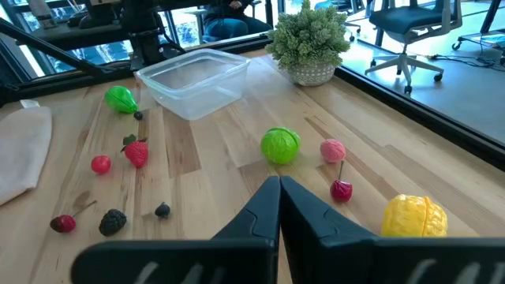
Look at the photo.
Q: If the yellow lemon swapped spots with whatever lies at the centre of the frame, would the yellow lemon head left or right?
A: Left.
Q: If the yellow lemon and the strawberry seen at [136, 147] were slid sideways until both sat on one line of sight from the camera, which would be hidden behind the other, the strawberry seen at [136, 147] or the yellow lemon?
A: The strawberry.
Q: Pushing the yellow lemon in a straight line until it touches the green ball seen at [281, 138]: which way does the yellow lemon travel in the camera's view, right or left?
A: Left.
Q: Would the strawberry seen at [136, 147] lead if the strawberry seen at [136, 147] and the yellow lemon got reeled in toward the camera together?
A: No.
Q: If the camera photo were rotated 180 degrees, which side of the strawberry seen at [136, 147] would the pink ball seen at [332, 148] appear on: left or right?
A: Left.
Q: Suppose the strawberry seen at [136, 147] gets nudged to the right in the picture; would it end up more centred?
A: Yes.
